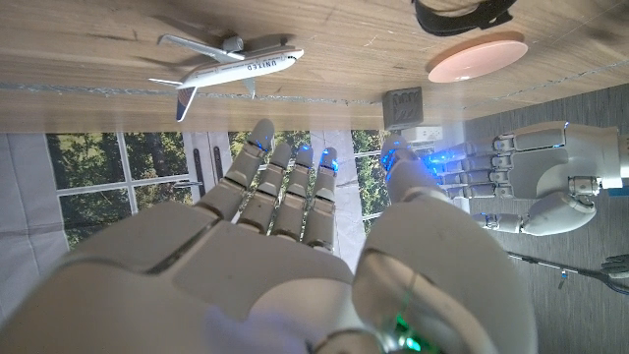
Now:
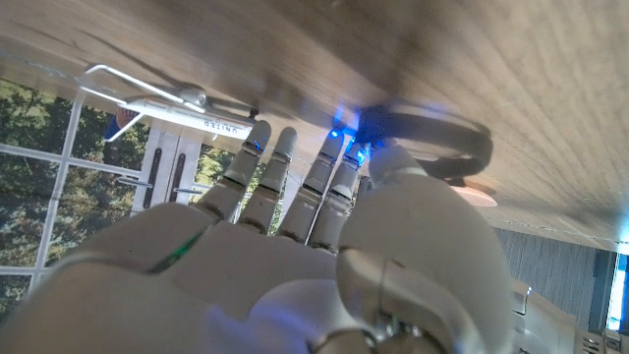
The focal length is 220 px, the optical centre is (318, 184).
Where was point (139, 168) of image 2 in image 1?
[186, 171]
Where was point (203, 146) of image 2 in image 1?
[230, 133]
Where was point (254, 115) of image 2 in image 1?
[284, 43]
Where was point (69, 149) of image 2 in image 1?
[129, 175]
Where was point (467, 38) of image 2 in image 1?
out of view
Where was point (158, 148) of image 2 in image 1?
[195, 149]
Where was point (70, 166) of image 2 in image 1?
[135, 188]
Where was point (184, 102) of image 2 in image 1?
[227, 53]
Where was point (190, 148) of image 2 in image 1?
[220, 140]
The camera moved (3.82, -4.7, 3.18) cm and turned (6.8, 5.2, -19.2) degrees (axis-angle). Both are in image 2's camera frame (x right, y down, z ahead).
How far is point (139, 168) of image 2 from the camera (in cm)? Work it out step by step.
Same point in image 1: (186, 171)
Lens distortion: small
Corrected for the turn = (186, 171) rotated by (-6.8, -5.2, 19.2) degrees = (167, 148)
Shift in x = 167 - 139 = 28 px
Pixels from centre = 167 - 318 = -151 px
Depth = (focal length * move right - pixels from centre * move ahead) / shift = (220 * 3.82 - (-151) * 3.18) / 28 = (840.4 - (-480.18)) / 28 = 1320.58 / 28 = 47.2 cm
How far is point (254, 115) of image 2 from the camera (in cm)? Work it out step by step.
Same point in image 1: (284, 43)
Lens distortion: small, but non-square pixels can throw off triangulation
Estimated depth ~ 17.4 cm
